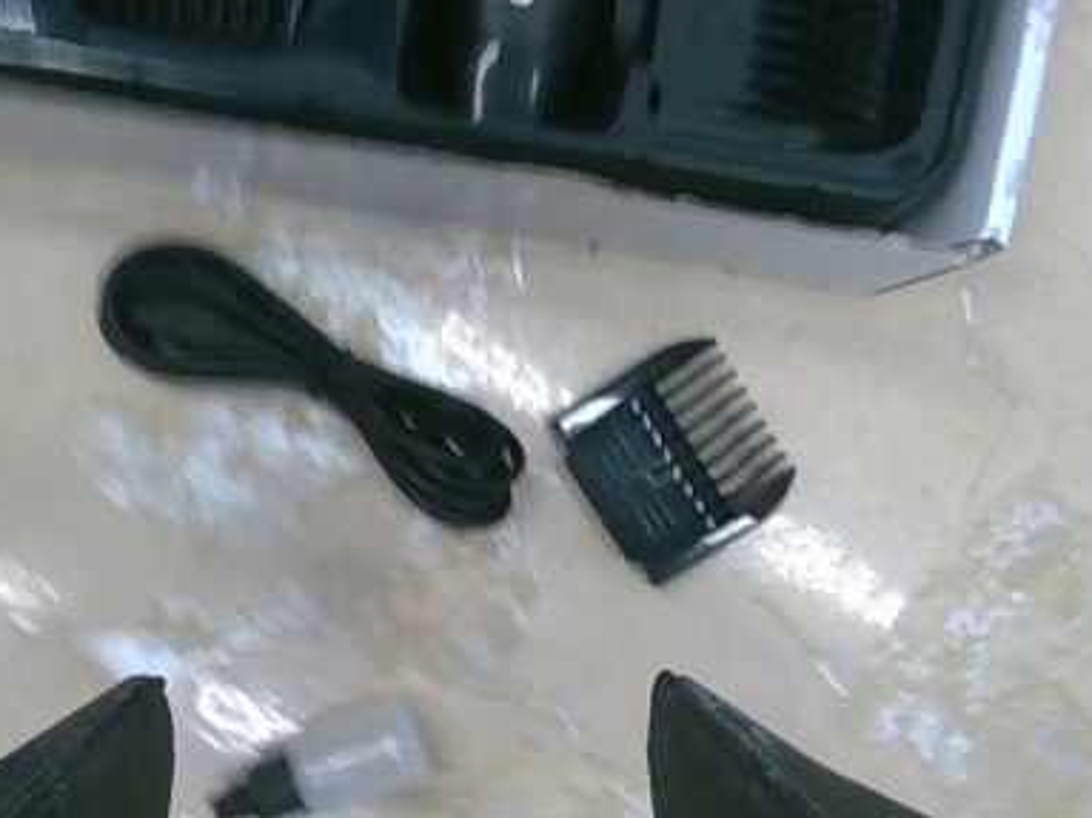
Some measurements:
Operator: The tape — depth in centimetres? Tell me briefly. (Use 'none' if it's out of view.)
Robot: none
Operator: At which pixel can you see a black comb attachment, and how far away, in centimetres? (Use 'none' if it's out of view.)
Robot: (677,454), 27.2 cm
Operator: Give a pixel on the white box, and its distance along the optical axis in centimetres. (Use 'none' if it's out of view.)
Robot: (340,138), 21.9 cm
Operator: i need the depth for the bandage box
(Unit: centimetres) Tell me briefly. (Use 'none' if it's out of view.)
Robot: none
